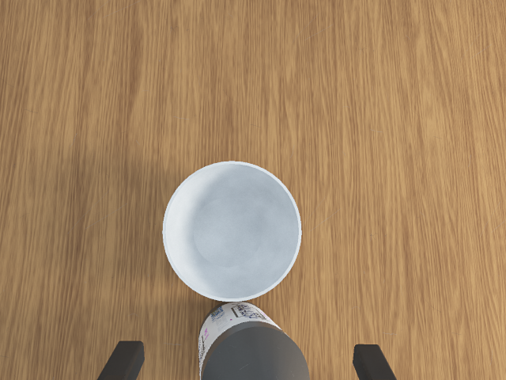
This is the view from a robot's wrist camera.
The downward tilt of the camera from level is 76 deg.
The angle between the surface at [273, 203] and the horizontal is 64 deg.
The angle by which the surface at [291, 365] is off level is 56 deg.
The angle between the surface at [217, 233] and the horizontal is 0 deg.
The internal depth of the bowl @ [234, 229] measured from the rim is 2 in.
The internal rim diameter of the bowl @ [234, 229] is 4 in.
